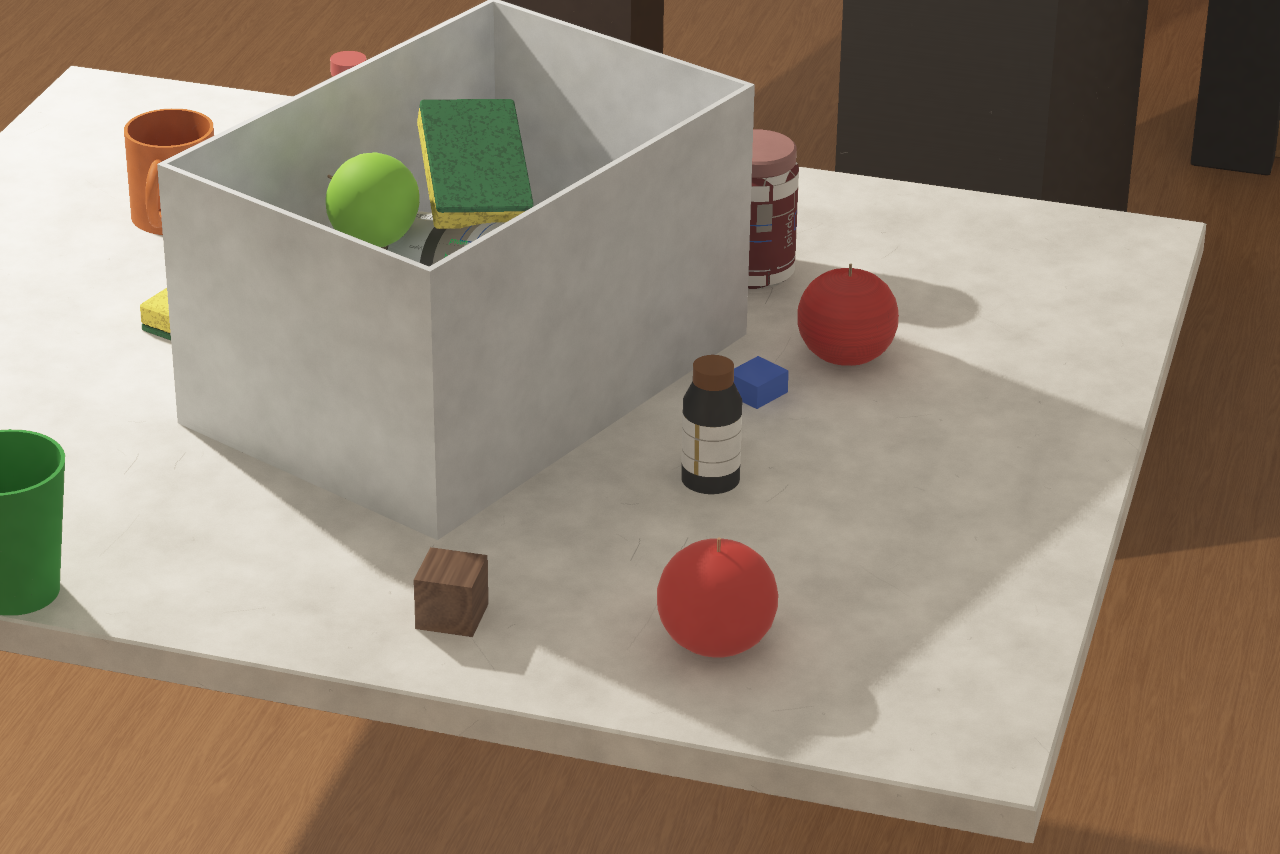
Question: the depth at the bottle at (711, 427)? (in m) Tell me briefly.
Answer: Its depth is about 2.27 meters.

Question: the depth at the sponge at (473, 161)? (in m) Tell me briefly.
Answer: Its depth is about 2.35 meters.

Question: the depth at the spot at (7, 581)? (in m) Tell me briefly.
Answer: Its depth is about 2.14 meters.

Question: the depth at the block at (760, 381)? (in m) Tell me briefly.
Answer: Its depth is about 2.40 meters.

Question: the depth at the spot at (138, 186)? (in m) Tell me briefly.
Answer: Its depth is about 2.62 meters.

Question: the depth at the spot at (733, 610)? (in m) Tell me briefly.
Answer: Its depth is about 2.08 meters.

